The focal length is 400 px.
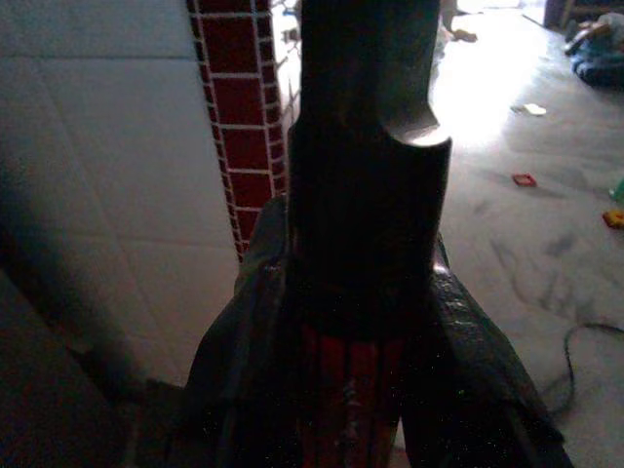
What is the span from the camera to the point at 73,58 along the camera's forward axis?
1.217 feet

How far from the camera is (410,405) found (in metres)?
0.07

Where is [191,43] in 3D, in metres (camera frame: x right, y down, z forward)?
(-0.106, -0.163, 0.341)

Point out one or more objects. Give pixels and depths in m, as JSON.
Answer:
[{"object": "handle", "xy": [348, 389], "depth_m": 0.069}]

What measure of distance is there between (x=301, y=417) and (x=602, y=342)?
1114mm

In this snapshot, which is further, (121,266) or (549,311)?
(549,311)

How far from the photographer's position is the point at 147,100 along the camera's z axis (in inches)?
15.22

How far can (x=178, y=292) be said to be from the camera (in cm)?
57.9

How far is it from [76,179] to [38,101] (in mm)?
97

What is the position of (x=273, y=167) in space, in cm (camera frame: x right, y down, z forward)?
(-4.3, -6.8, 41.2)

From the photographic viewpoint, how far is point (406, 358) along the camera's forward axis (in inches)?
2.70

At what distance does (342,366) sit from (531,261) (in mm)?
1245

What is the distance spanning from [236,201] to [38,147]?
0.24 metres

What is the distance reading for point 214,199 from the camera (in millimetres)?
450

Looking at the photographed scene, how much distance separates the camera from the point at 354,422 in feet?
0.24

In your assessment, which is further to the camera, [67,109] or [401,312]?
[67,109]

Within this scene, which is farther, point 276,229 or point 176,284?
point 176,284

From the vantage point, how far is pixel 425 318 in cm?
6.7
